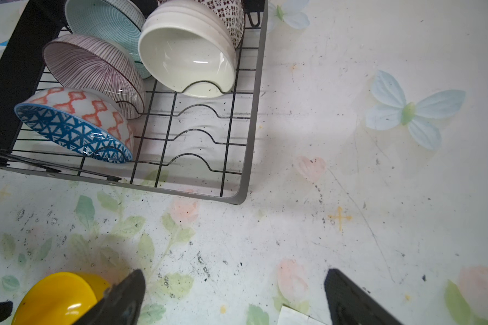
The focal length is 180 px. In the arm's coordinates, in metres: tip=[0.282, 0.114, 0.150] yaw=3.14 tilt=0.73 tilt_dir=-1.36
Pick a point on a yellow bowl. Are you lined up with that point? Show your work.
Yellow bowl: pixel (60, 298)
Spot straight below the gripper: (254, 246)
Gap right in the image ~ -0.235 m
Gap up in the image ~ -0.055 m
Image right, in the arm's axes = (cos(yaw), sin(yaw)) = (cos(3.14), sin(3.14)) = (-1.000, 0.002)
Image up, in the arm's axes = (-sin(yaw), cos(yaw)) = (-0.002, -1.000)
Move = gap right * image right + gap up * image up = -0.235 * (-1.000, 0.002) + (-0.055) * (-0.002, -1.000) = (0.235, 0.055) m
New position = tip + move = (0.282, 0.114) + (0.235, 0.055) = (0.517, 0.169) m
Distance to move = sqrt(0.235**2 + 0.055**2) = 0.241 m
Lined up (within 0.02 m)? 0.241 >= 0.02, so no
